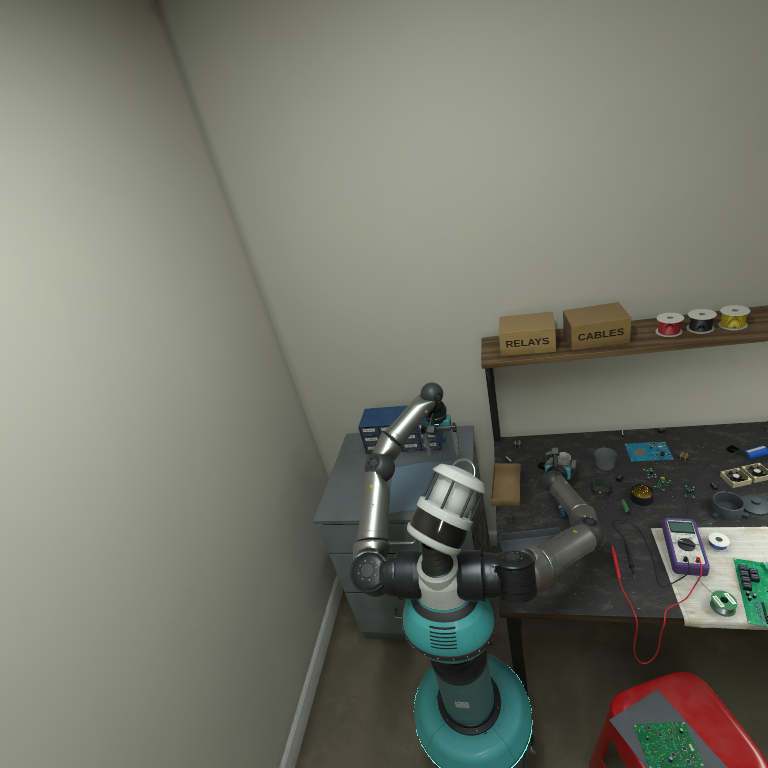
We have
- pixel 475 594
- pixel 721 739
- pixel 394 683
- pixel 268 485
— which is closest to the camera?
pixel 475 594

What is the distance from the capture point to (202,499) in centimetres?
141.6

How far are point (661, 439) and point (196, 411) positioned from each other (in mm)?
1666

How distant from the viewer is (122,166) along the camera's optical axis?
4.029 feet

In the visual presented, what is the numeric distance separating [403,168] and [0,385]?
1.233 meters

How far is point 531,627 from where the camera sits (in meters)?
2.019

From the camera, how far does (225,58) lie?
146.1 centimetres

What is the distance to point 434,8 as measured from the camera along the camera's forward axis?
130.9 centimetres

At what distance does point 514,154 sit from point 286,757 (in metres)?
2.201

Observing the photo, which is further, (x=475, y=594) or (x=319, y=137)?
(x=319, y=137)

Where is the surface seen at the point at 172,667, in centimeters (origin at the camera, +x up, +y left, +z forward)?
(-73.7, 55.0, 123.9)

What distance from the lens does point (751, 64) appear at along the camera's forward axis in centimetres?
125.9

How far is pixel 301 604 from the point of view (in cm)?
196.3

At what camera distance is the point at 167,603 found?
1243 millimetres

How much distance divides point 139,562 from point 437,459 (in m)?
1.080

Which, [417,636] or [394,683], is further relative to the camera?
[394,683]

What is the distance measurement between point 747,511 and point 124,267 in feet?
6.315

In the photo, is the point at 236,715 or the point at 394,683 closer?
the point at 236,715

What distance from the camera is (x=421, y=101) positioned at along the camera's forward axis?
1433 millimetres

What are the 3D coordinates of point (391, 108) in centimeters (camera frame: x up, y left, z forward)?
(84.1, -2.3, 145.7)

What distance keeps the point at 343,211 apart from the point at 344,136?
0.232 m

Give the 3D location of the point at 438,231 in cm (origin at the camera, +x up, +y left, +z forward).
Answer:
(52.1, -18.6, 163.0)

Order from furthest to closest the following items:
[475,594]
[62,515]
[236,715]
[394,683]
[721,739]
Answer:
[394,683] → [236,715] → [721,739] → [475,594] → [62,515]
